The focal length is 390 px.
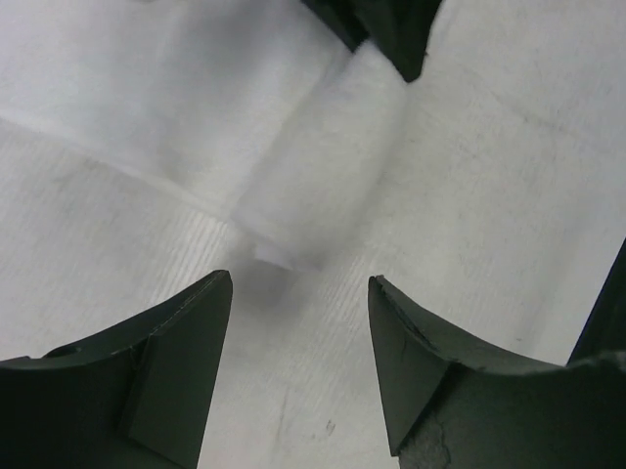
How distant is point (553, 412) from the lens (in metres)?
0.04

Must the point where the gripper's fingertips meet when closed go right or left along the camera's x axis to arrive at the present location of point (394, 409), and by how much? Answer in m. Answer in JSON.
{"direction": "right", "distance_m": 0.027}

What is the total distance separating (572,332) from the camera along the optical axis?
0.28m

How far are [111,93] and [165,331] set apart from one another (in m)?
0.20

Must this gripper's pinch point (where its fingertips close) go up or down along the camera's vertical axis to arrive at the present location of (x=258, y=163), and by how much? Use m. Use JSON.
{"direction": "up", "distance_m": 0.066}

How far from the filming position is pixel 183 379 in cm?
9.9

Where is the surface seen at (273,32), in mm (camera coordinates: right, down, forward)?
(-24, -134, 248)

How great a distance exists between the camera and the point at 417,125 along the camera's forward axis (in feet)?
0.86

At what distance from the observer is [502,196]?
0.27 meters

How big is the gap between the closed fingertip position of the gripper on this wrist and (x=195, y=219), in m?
0.12

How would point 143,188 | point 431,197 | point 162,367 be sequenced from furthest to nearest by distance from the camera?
1. point 431,197
2. point 143,188
3. point 162,367

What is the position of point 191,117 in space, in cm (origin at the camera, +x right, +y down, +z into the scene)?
(-7.5, -7.6, 24.2)

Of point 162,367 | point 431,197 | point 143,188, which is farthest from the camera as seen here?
point 431,197

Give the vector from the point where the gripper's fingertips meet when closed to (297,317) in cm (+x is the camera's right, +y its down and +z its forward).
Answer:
(-0.4, 3.4, 10.4)

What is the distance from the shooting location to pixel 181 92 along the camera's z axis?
0.24 m

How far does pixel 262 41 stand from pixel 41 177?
16.0 centimetres

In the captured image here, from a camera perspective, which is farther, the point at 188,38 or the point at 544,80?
the point at 544,80

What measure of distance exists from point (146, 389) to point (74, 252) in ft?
0.63

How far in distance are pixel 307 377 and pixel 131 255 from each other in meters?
0.14

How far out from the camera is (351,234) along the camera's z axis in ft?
0.84

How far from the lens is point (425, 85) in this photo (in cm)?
26.2

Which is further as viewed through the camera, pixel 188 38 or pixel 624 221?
pixel 624 221

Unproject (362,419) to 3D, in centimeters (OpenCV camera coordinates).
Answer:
(3.5, 12.3, 26.0)

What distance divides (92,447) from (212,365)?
0.06m

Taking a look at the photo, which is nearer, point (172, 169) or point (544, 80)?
point (172, 169)

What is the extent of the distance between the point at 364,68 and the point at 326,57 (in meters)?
0.04

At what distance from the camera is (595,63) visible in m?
0.28
